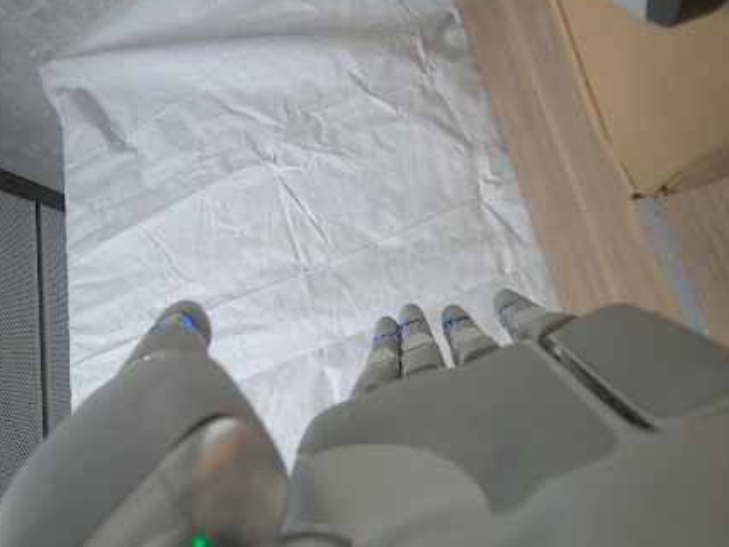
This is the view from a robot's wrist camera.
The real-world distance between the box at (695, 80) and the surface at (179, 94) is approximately 81.5 centimetres.
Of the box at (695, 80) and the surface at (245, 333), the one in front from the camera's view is the box at (695, 80).
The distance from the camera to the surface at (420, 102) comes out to 59.6 centimetres.
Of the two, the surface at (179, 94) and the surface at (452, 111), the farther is the surface at (179, 94).
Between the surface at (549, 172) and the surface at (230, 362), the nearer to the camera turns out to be the surface at (549, 172).
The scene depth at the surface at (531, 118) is 43.2 centimetres.
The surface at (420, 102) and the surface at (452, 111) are 5.2 centimetres apart.
